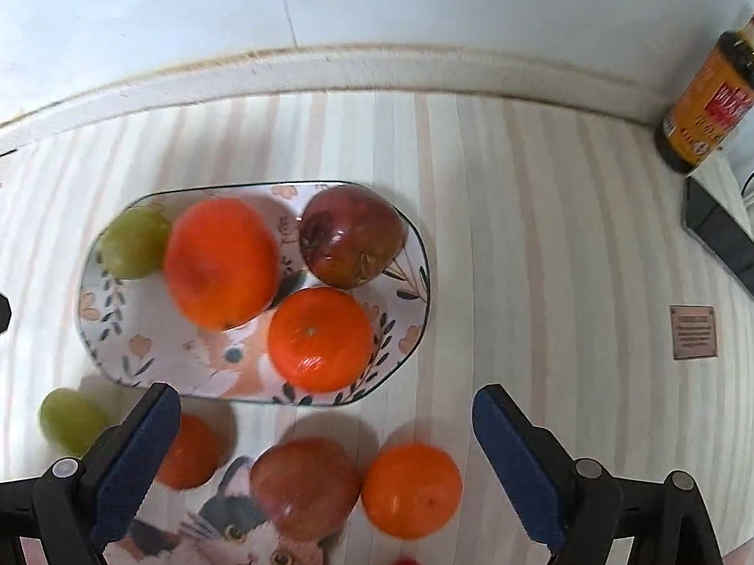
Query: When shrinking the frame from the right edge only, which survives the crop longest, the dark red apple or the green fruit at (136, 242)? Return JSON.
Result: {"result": "the green fruit"}
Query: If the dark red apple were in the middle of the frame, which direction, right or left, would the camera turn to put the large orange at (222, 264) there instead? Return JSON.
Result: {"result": "left"}
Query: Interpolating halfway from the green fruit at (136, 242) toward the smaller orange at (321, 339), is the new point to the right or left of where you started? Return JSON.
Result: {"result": "right"}
